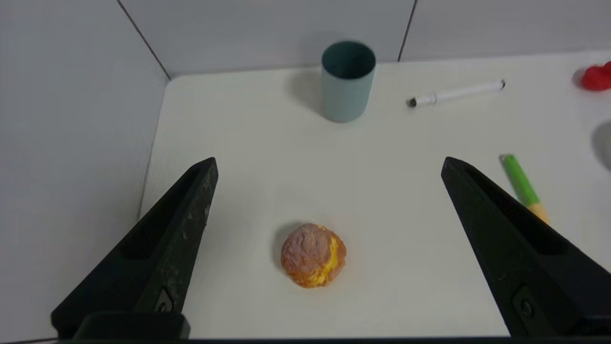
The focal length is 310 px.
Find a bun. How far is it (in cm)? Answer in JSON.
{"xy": [312, 255], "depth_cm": 34.5}
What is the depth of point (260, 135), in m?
0.486
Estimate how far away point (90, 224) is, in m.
0.350
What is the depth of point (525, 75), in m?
0.505
